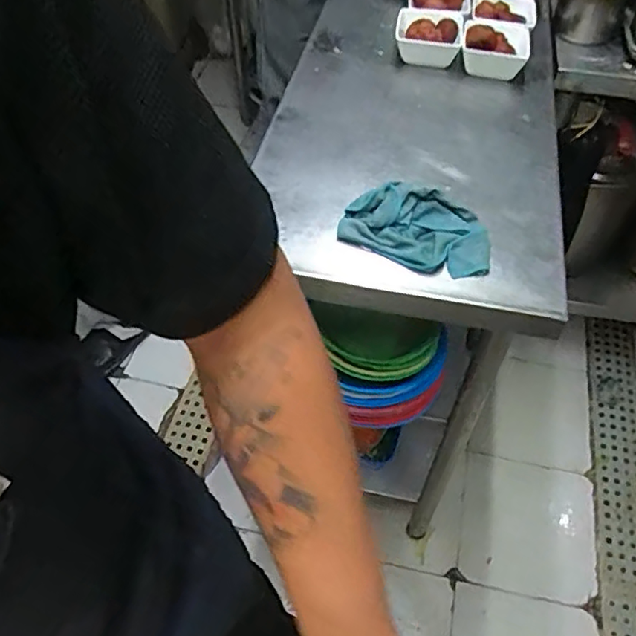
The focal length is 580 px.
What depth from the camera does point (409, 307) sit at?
611 millimetres

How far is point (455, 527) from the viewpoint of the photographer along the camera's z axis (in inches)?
51.45

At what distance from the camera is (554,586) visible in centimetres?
123.9

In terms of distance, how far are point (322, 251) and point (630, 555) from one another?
112.0cm

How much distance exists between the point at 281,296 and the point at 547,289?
0.381 m

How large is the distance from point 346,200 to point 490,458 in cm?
96.3

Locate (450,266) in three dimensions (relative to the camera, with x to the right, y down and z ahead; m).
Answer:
(0.144, -0.056, 0.625)

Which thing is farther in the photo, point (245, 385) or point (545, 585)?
point (545, 585)

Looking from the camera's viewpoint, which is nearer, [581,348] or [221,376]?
[221,376]

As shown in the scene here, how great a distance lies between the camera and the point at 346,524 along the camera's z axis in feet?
1.108

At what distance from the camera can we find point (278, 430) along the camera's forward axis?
32.9 centimetres

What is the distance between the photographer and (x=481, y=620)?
47.19 inches

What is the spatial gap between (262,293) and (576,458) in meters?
1.338

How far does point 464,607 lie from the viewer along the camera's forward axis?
3.975 feet

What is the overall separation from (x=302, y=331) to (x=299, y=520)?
10.7 cm

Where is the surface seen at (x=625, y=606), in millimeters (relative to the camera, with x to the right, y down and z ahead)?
(659, 620, 1216)

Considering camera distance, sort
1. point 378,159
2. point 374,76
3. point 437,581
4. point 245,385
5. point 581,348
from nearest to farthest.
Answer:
point 245,385 → point 378,159 → point 374,76 → point 437,581 → point 581,348

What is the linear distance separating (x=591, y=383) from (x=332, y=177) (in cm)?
115.8

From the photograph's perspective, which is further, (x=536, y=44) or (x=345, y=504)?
(x=536, y=44)

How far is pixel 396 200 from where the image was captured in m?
0.639

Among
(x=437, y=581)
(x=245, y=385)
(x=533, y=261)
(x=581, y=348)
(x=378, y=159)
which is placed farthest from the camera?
(x=581, y=348)

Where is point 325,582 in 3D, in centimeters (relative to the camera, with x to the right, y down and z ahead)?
(0.5, 15.2, 33.4)

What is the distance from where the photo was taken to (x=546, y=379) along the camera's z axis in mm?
1530
